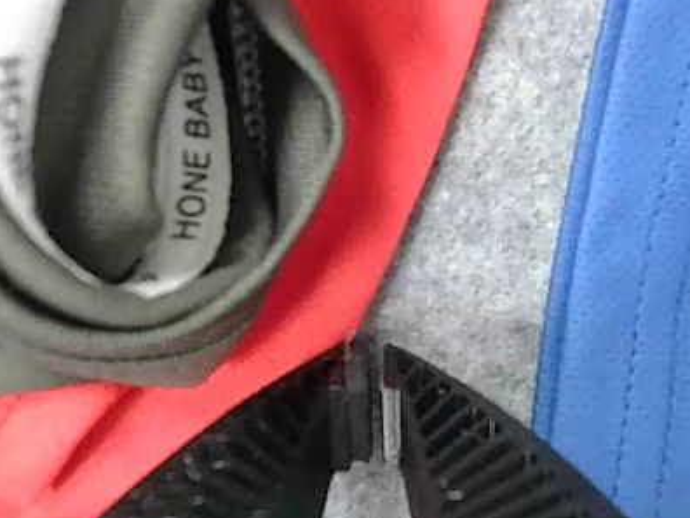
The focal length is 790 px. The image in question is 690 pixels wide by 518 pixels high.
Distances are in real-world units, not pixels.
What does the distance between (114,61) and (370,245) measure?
1.92 inches

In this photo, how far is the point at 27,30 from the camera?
0.075 m

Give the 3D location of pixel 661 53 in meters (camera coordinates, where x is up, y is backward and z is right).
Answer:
(0.031, -0.115, 0.047)

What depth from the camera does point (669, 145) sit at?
116mm

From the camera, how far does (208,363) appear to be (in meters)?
0.108

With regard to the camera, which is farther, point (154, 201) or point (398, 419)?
point (398, 419)

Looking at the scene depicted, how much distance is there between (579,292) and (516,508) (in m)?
0.041

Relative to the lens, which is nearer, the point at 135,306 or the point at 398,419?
the point at 135,306

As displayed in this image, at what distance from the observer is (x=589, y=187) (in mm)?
118

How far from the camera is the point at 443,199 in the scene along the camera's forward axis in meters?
0.121

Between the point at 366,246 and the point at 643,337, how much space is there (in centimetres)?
4.4

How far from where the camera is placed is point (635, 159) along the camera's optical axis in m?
0.117

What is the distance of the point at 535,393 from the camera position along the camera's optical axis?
121 millimetres

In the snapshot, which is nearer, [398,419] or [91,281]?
[91,281]

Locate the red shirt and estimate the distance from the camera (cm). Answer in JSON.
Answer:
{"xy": [412, 27], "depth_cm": 11.5}

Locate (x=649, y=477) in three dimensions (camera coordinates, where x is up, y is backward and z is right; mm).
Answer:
(-33, -119, 46)

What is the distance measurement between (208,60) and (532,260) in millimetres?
56

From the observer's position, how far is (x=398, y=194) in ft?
0.386
